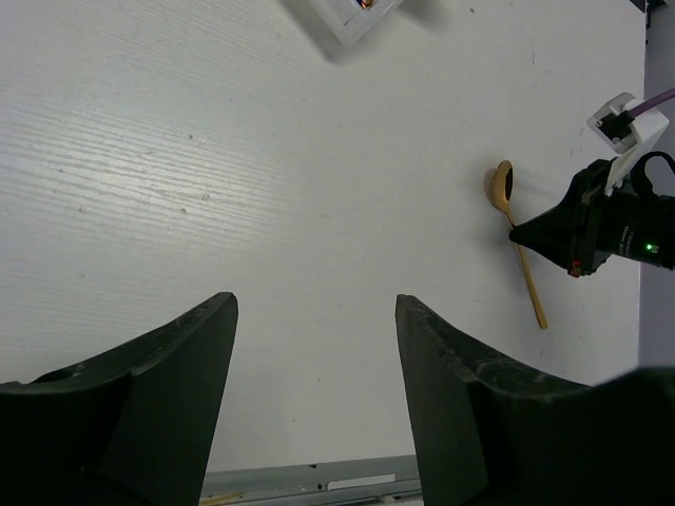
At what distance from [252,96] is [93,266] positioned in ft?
0.575

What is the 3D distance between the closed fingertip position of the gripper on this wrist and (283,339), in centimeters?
19.5

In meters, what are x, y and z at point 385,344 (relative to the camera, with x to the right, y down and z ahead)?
(0.052, 0.081, 0.384)

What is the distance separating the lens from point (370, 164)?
384 mm

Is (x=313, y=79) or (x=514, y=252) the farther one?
(x=514, y=252)

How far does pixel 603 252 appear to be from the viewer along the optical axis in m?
0.391

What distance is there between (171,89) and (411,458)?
382 millimetres

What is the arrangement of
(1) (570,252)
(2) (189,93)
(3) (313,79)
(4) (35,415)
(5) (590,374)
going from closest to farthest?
(4) (35,415) < (2) (189,93) < (3) (313,79) < (1) (570,252) < (5) (590,374)

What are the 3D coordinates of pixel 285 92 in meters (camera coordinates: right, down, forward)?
(-0.037, -0.138, 0.345)

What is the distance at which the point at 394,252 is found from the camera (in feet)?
1.293

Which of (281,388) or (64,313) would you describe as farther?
(281,388)

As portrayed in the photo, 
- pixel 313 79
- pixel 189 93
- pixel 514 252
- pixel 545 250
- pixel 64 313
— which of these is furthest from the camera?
pixel 514 252

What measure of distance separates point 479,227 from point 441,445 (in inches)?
15.59

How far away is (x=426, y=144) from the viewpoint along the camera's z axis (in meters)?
0.419

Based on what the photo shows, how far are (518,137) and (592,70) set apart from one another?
0.211 m

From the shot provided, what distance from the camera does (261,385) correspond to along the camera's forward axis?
324 mm

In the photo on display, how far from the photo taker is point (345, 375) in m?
0.362

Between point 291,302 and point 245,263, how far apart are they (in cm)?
5.0

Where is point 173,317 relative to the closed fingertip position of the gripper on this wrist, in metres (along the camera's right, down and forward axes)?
(-0.106, 0.027, 0.146)

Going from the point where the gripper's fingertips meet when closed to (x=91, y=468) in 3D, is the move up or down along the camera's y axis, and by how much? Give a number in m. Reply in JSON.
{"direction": "down", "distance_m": 0.017}

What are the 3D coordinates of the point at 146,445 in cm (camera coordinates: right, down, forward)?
(-3.6, 3.7, 8.0)

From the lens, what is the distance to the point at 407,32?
0.415m

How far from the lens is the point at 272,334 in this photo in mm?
331

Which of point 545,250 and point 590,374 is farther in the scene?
point 590,374

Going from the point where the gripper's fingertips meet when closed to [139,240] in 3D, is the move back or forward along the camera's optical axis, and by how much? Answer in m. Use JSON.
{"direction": "forward", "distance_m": 0.137}

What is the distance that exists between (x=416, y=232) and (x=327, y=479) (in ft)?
0.779

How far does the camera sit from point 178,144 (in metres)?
0.302
